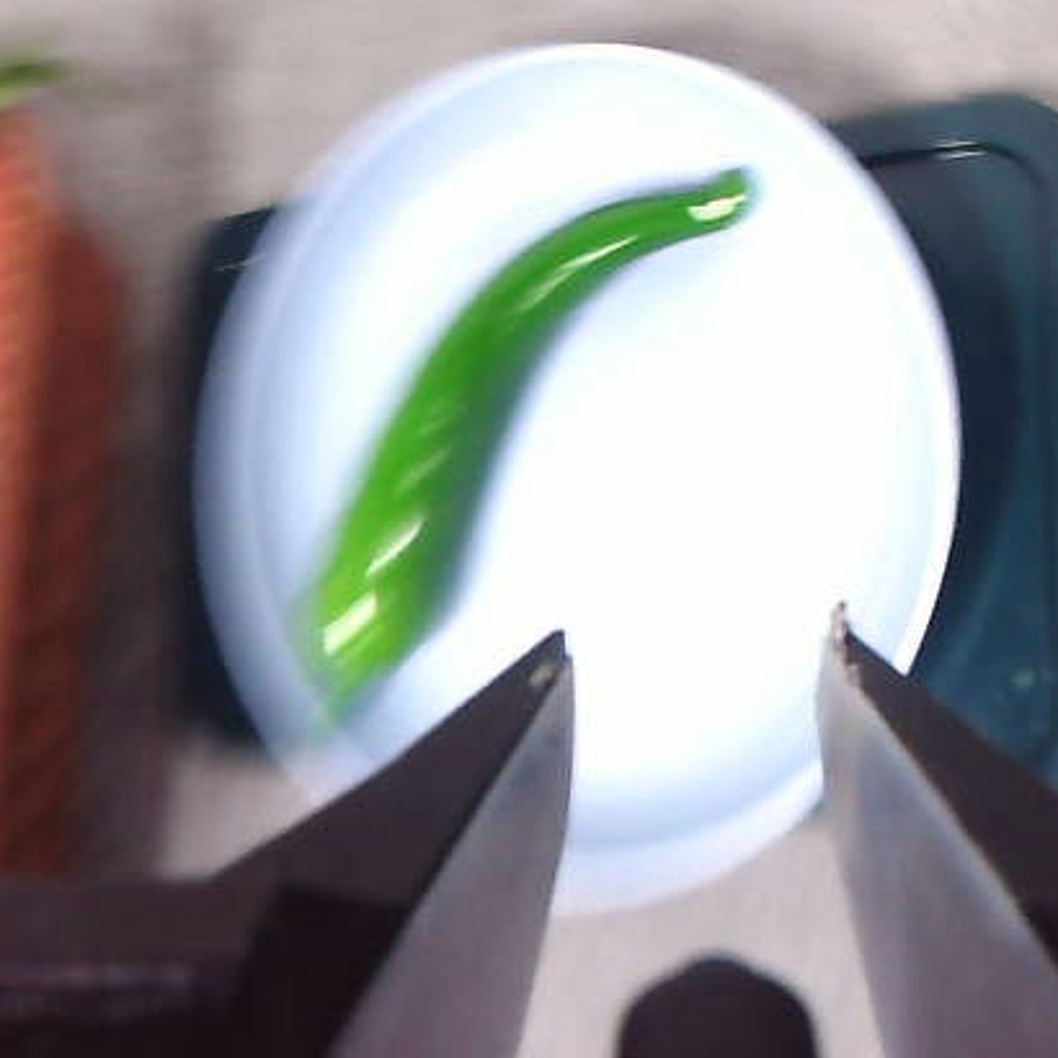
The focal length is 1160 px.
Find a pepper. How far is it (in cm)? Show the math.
Pixel: (486, 401)
Endpoints: (305, 657), (655, 191)
Size in the image = sqrt((655 - 305)**2 + (657 - 191)**2) = 583 px
Real size ~ 14.7 cm
Distance = focal length * real size / size in the image = 1160 * 14.7 / 583 = 29.2 cm
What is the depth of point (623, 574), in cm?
28.9
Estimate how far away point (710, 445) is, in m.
0.280
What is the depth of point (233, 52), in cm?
36.6
